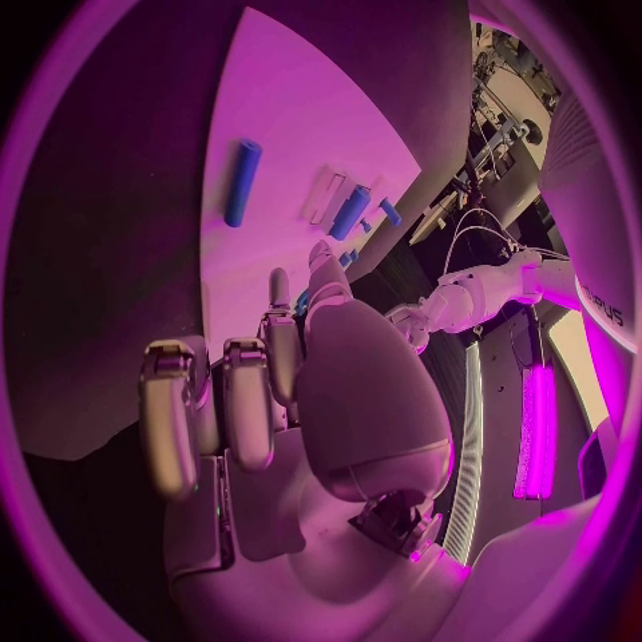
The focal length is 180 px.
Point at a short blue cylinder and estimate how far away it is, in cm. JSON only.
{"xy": [248, 159], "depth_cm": 8.6}
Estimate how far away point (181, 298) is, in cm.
15.2
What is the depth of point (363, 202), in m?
0.186
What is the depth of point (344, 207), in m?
0.194
